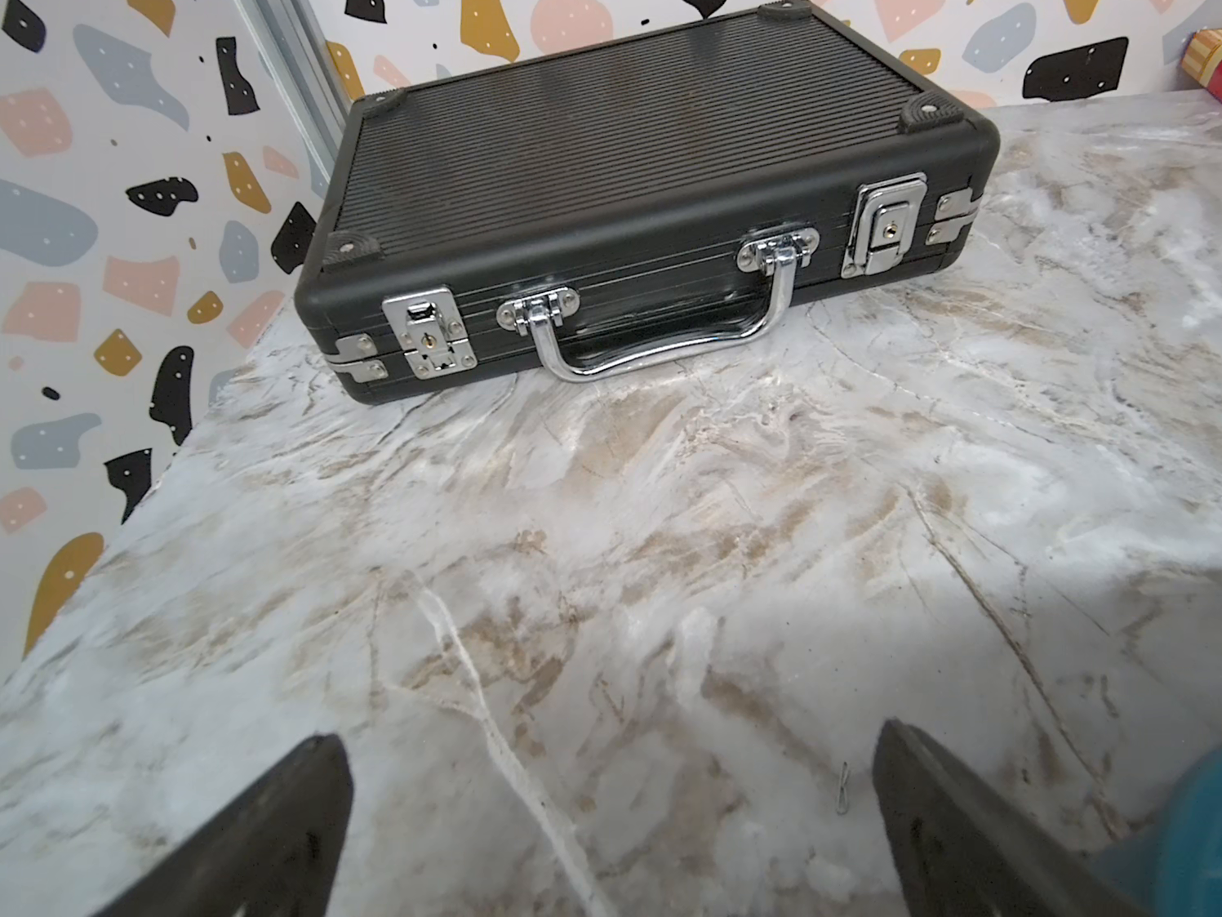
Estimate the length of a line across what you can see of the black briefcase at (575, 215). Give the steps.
Actual span ≈ 28.2 cm
Edge pixels: (298, 280), (990, 120)
Span in pixels = √((990 - 298)² + (280 - 120)²) = 710 px
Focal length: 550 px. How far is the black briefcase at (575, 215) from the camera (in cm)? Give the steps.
Depth = focal length · actual span / span in pixels = 550 · 28.2 / 710 = 21.8 cm
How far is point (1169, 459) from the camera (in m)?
0.190
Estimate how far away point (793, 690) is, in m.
0.163
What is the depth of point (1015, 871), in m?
0.062
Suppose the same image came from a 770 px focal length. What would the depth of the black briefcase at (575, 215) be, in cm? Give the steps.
Depth = focal length · actual span / span in pixels = 770 · 28.2 / 710 = 30.6 cm
